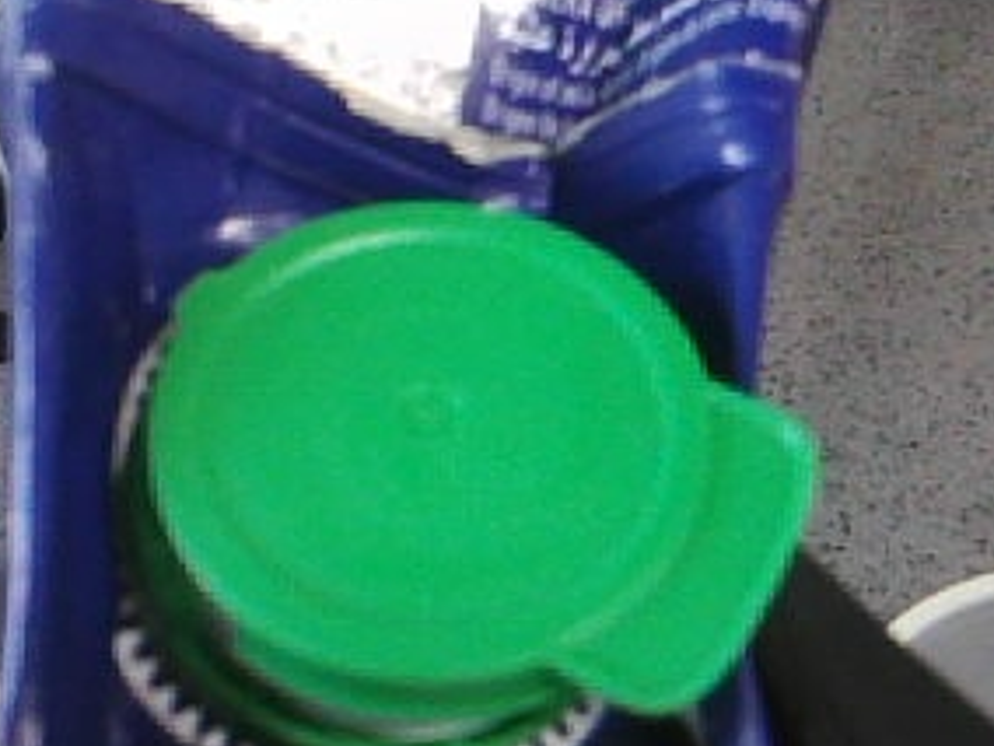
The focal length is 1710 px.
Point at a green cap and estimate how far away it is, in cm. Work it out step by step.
Position in the image: (460, 499)
Edge pixels: (145, 437), (800, 531)
Apparent span = √((800 − 145)² + (531 − 437)²) = 662 px
Physical span ≈ 3.2 cm
Distance = focal length × physical span ÷ apparent span = 1710 × 3.2 ÷ 662 = 8.3 cm
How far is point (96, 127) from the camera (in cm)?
8.8
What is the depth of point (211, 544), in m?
0.080
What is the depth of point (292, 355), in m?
0.084
